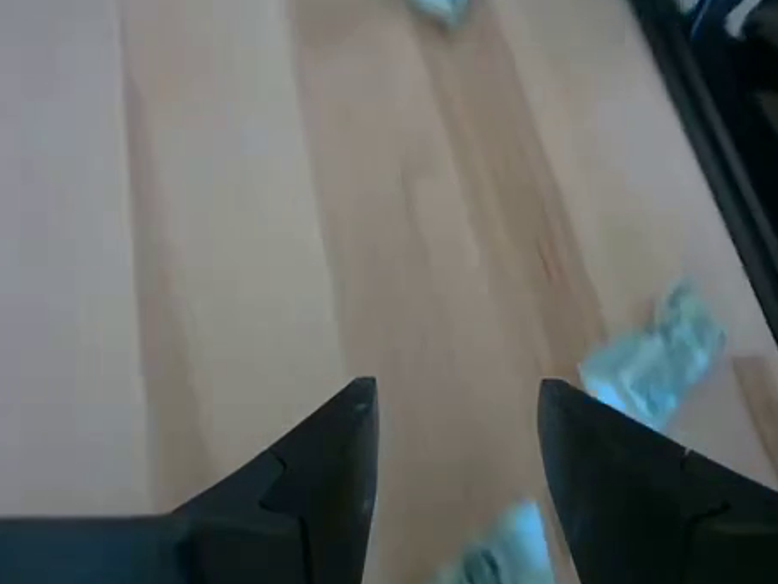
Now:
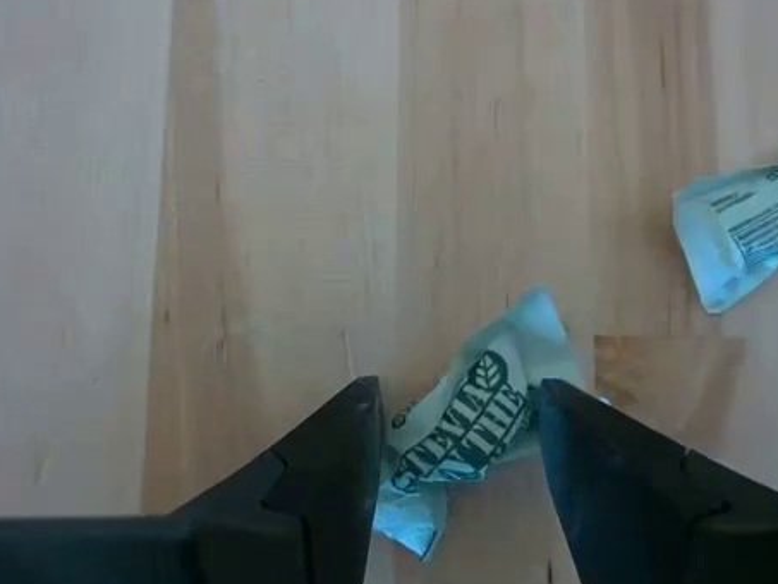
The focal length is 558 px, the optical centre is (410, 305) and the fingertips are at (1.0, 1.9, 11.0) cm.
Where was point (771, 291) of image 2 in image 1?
[676, 425]
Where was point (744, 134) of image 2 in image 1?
[619, 303]
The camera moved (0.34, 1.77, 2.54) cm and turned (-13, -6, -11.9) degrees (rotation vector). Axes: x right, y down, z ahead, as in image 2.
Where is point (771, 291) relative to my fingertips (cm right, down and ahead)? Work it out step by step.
In image 1: (676, 425)
Lens distortion: small
With the camera's turn undone = (676, 425) rotated by (13, 6, 11.9) degrees = (722, 359)
Disparity in y = 359 - 291 = 68 px
Pixels from centre = 359 - 305 = 54 px
Depth = (focal length * move down - pixels from centre * move ahead) / disparity = (558 * 1.77 - 54 * 2.54) / 68 = (987.66 - 137.16) / 68 = 850.5 / 68 = 12.5 cm
Right of the camera = (x - centre x) * depth / focal length = (771 - 410) * 12.5 / 558 = 8.1 cm
Down from the camera = (y - centre y) * depth / focal length = (291 - 305) * 12.5 / 558 = -0.3 cm
Offset = (right, down, depth) - fingertips = (8.1, -0.3, 12.5) - (1.0, 1.9, 11.0) = (7.1, -2.2, 1.5) cm
Would the fingertips close on that exact spot? no
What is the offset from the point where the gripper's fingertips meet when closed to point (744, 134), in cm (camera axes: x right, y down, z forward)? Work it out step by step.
In image 1: (619, 303)
Lens distortion: small
With the camera's turn undone = (619, 303) rotated by (13, 6, 11.9) degrees = (702, 225)
Disparity in y = 225 - 134 = 91 px
Pixels from centre = 225 - 305 = -80 px
Depth = (focal length * move down - pixels from centre * move ahead) / disparity = (558 * 1.77 - (-80) * 2.54) / 91 = (987.66 - (-203.2)) / 91 = 1190.86 / 91 = 13.1 cm
Right of the camera = (x - centre x) * depth / focal length = (744 - 410) * 13.1 / 558 = 7.8 cm
Down from the camera = (y - centre y) * depth / focal length = (134 - 305) * 13.1 / 558 = -4.0 cm
Offset = (right, down, depth) - fingertips = (7.8, -4.0, 13.1) - (1.0, 1.9, 11.0) = (6.8, -5.9, 2.1) cm
Would the fingertips close on that exact spot? no
